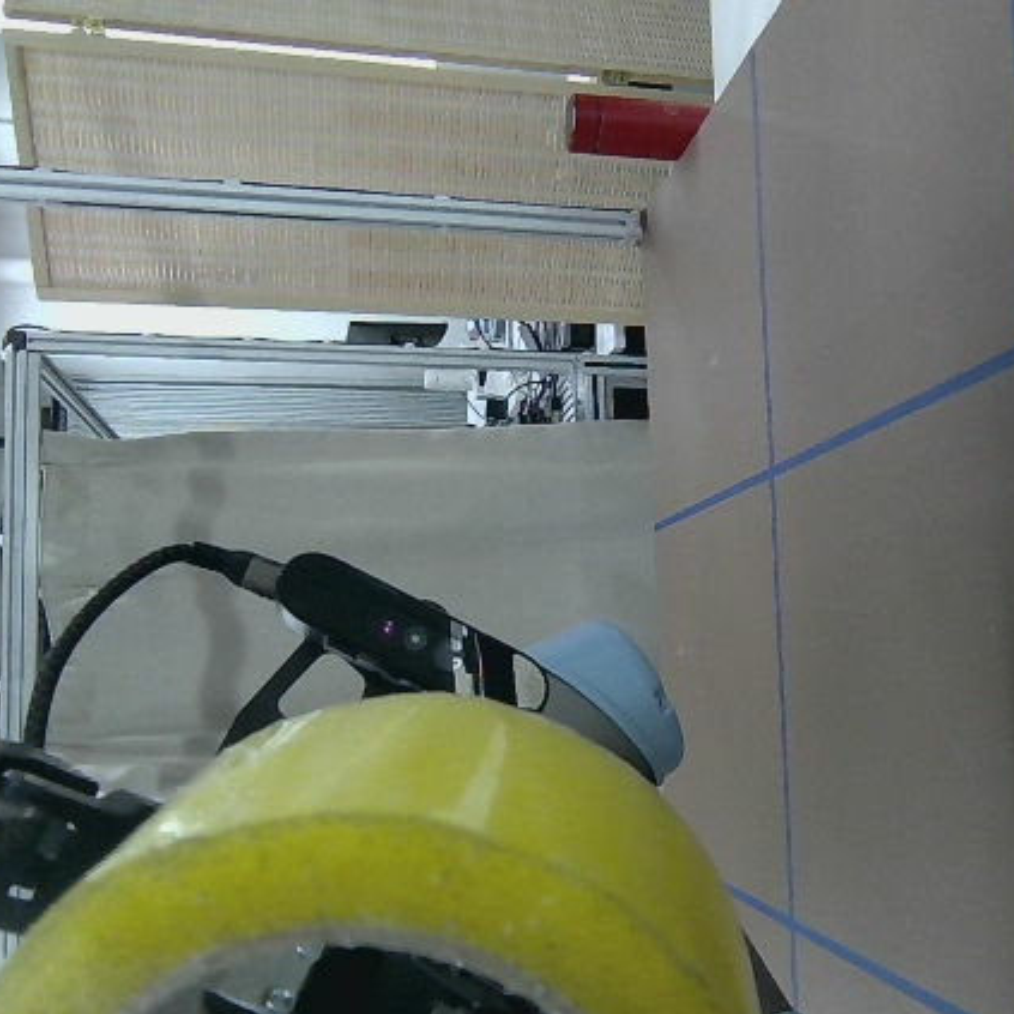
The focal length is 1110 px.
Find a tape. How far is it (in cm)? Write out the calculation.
Pixel: (451, 828)
Edges: (39, 922), (734, 922)
Apparent size = 734 - 39 = 695 px
Actual size: about 7.3 cm
Depth = focal length * actual size / apparent size = 1110 * 7.3 / 695 = 11.7 cm
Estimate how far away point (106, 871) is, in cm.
10.8
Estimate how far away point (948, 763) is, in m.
0.715
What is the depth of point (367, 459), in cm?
188.5
